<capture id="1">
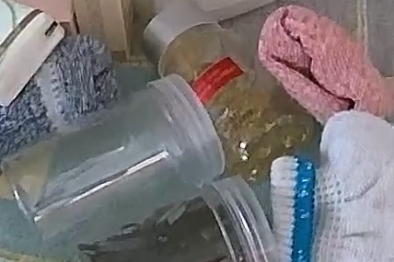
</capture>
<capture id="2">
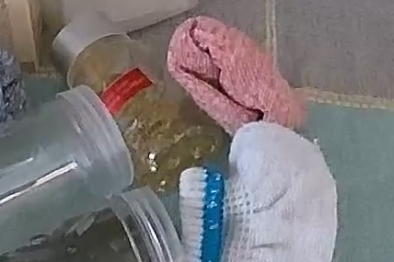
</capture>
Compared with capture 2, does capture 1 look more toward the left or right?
left
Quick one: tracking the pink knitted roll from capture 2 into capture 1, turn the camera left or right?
right
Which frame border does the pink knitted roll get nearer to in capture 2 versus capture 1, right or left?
left
